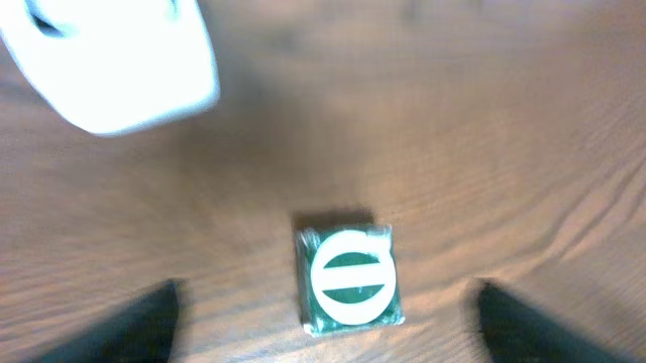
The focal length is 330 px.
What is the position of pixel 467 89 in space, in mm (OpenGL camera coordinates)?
(136, 89, -312)

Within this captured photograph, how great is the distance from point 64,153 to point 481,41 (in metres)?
0.373

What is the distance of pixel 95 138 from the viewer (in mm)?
214

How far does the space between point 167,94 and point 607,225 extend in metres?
0.401

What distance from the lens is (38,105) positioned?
0.211 m

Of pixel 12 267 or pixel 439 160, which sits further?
pixel 439 160

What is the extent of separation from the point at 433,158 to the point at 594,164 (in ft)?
0.620

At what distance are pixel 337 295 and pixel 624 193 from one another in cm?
33.1

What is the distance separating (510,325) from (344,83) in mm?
237

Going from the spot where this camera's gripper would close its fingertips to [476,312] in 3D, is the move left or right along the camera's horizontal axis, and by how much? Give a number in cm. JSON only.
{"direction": "right", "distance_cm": 4.2}

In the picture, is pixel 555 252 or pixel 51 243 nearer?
pixel 51 243

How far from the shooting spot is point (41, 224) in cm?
19.4

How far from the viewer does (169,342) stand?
89 millimetres

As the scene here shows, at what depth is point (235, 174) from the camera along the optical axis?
233mm

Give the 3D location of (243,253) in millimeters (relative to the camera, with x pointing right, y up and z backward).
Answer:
(-55, -48, -220)

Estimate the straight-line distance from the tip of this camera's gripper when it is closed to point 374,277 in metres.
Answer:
0.125

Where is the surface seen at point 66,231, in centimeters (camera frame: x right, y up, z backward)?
(-15.7, -3.0, -19.7)

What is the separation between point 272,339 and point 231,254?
61mm

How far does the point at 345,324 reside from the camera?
200 millimetres

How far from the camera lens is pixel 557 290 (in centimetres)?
27.9

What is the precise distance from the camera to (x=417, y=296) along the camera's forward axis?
24.4cm

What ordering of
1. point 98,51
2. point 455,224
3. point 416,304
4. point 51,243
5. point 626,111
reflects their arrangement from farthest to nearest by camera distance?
point 626,111 > point 455,224 > point 416,304 > point 51,243 > point 98,51

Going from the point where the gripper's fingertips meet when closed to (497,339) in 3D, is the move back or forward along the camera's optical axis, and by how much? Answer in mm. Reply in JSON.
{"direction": "back", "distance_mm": 19}

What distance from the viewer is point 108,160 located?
213mm

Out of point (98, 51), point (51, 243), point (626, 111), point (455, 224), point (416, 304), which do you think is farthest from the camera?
point (626, 111)

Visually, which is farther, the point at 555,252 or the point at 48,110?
the point at 555,252

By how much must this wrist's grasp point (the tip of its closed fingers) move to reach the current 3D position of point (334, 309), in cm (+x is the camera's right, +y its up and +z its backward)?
(0.7, -4.4, -10.5)
